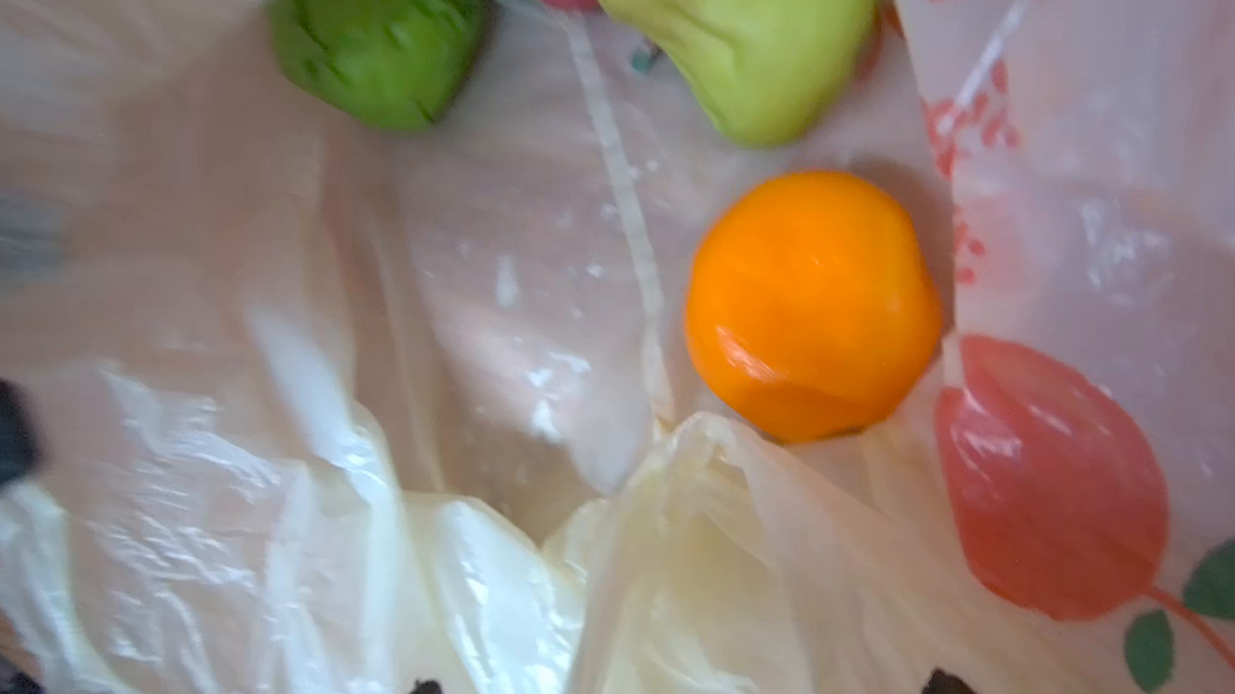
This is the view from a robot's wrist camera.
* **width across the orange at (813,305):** 0.069 meters
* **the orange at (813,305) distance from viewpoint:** 0.157 meters
